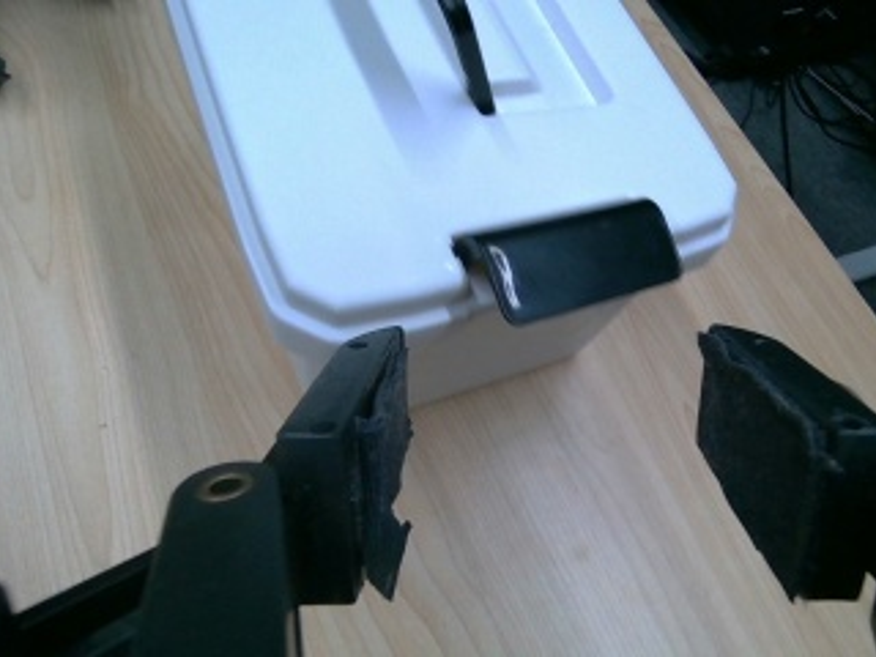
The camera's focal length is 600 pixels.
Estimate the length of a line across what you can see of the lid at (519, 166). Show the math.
True span ~ 17.6 cm
Opposite edges: (220, 166), (721, 166)
Apparent span = 721 - 220 = 501 px
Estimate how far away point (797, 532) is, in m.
0.07
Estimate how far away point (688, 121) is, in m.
0.23
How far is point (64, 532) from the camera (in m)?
0.24
